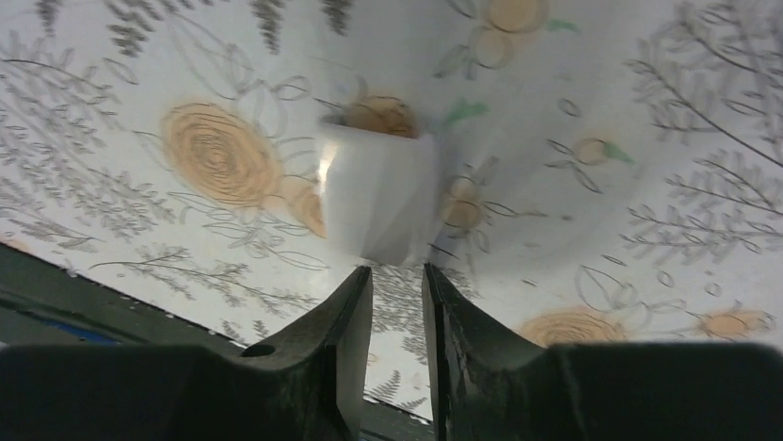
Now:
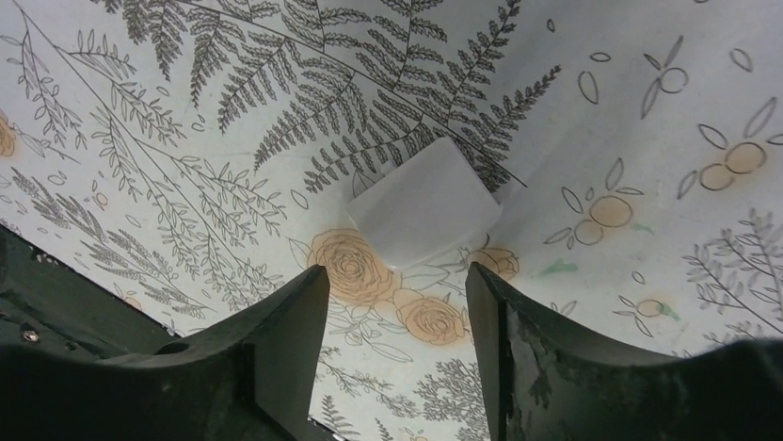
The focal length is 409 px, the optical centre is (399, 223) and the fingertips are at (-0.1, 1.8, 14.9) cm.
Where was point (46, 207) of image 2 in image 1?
out of view
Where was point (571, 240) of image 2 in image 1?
[471, 66]
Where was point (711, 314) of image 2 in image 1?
[673, 147]
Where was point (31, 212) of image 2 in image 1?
out of view
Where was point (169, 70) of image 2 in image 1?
out of view
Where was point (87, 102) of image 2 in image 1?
out of view
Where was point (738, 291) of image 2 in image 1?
[706, 105]
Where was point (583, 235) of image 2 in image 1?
[483, 53]
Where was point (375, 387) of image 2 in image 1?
[300, 304]
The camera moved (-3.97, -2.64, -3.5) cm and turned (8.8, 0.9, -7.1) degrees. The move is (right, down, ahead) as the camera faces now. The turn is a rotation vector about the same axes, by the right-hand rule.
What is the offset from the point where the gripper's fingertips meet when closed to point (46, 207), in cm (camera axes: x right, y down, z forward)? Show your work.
Match in image 1: out of view, so can't triangulate
Depth by eye ≈ 19.7 cm
Right of the camera ≈ -17.3 cm
Down from the camera ≈ -0.8 cm
Offset = (right, down, depth) - fingertips = (-17.3, -0.8, 19.7) - (-0.1, 1.8, 14.9) = (-17.2, -2.6, 4.8) cm
Between the fingers? no
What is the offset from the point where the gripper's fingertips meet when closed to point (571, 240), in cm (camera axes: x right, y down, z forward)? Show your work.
Match in image 1: (471, 66)
Lens distortion: small
Corrected for the turn = (471, 66) rotated by (-8.8, -0.9, 7.1) degrees = (476, 144)
Disparity in y = 144 - 240 = -96 px
Pixels from centre = 144 - 223 = -79 px
Depth = (focal length · move down - pixels from centre · move ahead) / disparity = (409 · (-2.64) - (-79) · (-3.5)) / (-96) = (-1079.76 - 276.5) / (-96) = -1356.26 / (-96) = 14.1 cm
Right of the camera = (x - centre x) · depth / focal length = (571 - 399) · 14.1 / 409 = 5.9 cm
Down from the camera = (y - centre y) · depth / focal length = (240 - 223) · 14.1 / 409 = 0.6 cm
Offset = (right, down, depth) - fingertips = (5.9, 0.6, 14.1) - (-0.1, 1.8, 14.9) = (6.0, -1.2, -0.8) cm
Between the fingers? no
